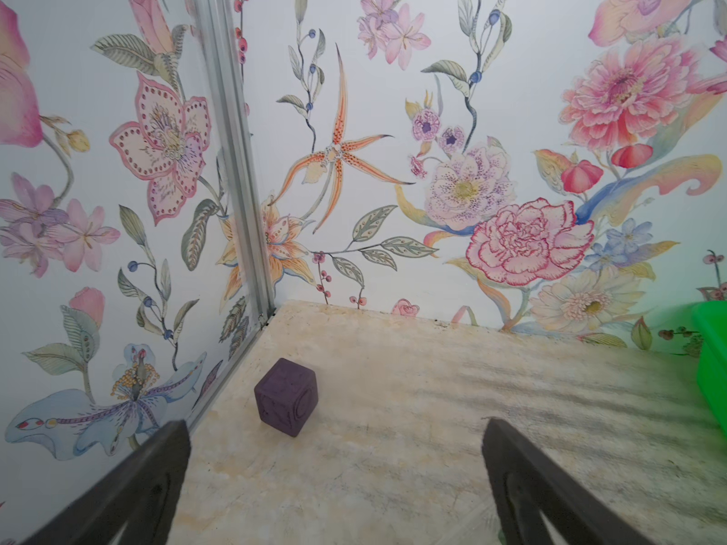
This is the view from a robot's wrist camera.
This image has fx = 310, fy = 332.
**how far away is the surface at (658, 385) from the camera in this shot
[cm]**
45.4cm

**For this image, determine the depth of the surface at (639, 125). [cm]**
38.5cm

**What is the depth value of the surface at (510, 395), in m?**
0.430m

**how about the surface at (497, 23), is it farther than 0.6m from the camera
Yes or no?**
no

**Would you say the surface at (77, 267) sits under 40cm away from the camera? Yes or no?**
yes

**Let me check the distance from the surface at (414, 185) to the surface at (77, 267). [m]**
0.416m

